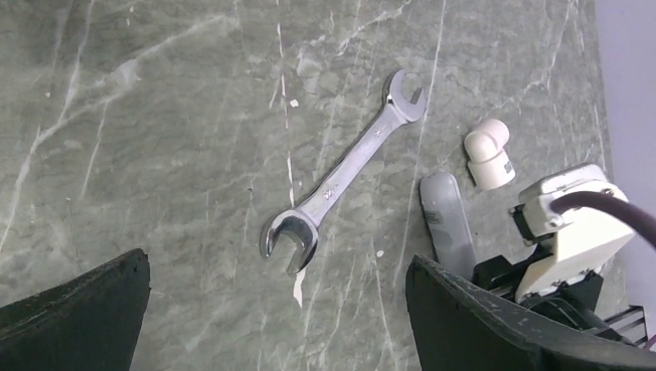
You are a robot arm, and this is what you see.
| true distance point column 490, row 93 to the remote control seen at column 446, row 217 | 7 inches. |
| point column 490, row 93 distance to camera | 20 inches. |
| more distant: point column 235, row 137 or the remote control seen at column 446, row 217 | The remote control seen at column 446, row 217. |
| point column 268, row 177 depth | 12 inches. |
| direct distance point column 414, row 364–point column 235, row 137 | 10 inches. |
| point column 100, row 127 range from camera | 10 inches. |
